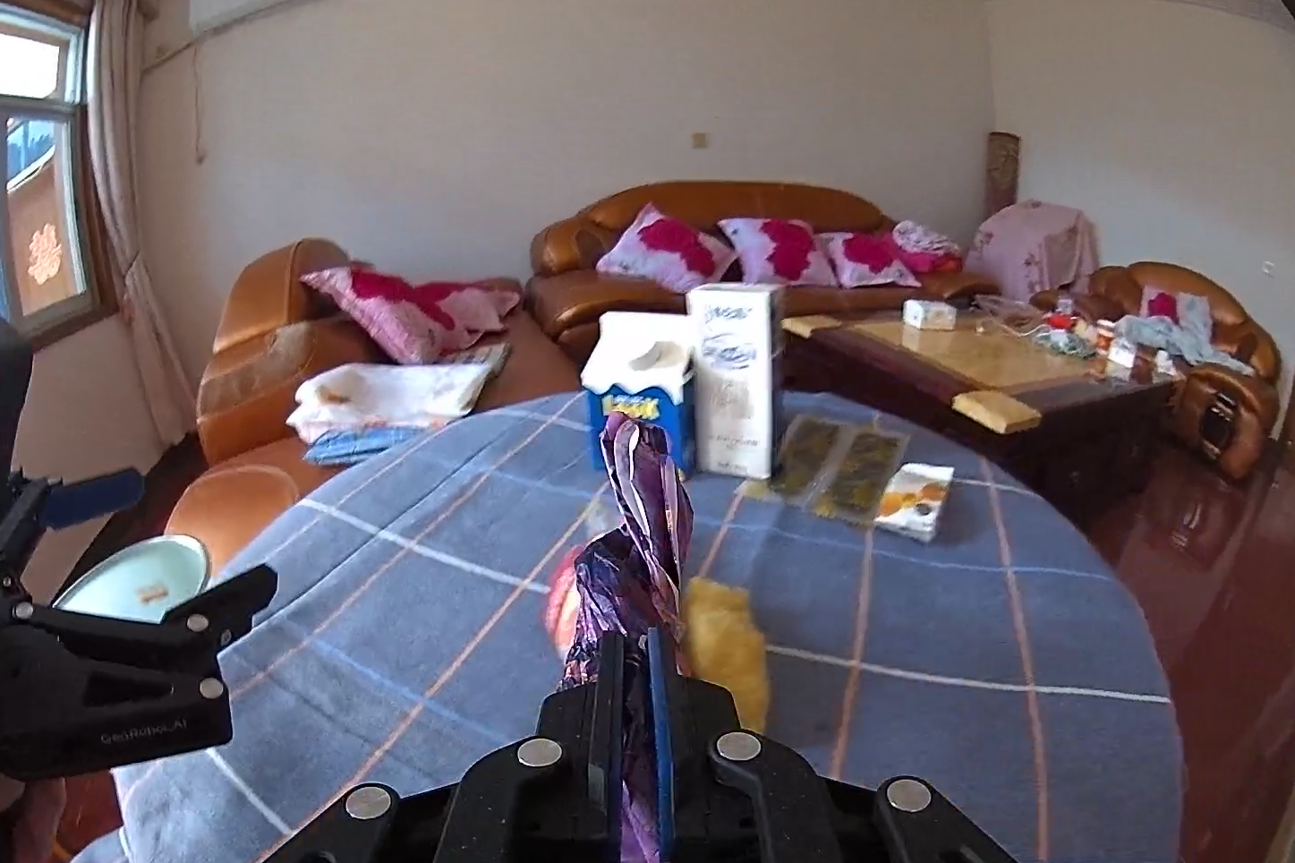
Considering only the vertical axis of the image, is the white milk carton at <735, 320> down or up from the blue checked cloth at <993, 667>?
up
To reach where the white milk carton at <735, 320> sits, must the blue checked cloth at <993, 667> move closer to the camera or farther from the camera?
farther
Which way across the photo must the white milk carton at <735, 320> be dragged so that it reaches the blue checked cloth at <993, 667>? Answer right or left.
right
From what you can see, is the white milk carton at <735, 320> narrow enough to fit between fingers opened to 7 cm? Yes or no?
yes
